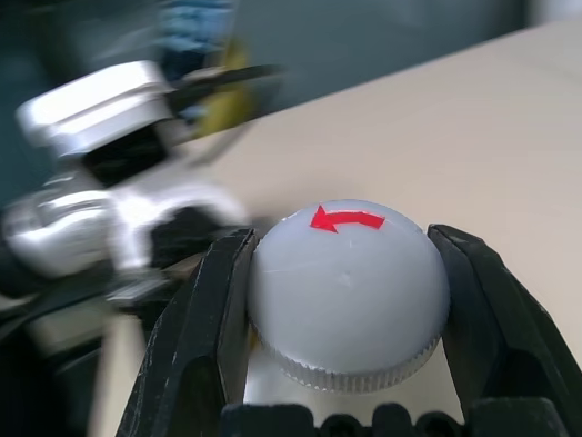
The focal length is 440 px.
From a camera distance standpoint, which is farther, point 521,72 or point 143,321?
point 521,72

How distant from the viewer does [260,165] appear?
0.571 meters

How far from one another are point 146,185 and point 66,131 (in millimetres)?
51

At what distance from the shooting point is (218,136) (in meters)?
0.694

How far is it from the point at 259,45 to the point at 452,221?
936mm

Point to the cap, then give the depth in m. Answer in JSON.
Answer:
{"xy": [347, 288], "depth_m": 0.102}

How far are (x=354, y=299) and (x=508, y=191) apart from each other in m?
0.358

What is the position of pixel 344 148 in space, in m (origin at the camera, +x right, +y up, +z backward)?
(0.068, 0.088, -0.547)

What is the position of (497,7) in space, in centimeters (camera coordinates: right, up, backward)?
(61.4, 62.9, -126.4)

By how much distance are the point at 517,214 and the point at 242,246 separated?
339mm

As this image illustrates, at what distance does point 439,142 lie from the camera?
1.643ft

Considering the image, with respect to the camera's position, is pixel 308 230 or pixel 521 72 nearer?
pixel 308 230

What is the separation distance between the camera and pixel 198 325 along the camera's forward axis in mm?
85

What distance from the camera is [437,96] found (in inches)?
23.69

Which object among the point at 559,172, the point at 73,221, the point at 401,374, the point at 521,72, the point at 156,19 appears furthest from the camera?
the point at 156,19

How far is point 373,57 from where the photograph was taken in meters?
1.255

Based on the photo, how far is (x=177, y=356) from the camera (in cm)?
7.9

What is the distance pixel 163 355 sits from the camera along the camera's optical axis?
81 millimetres
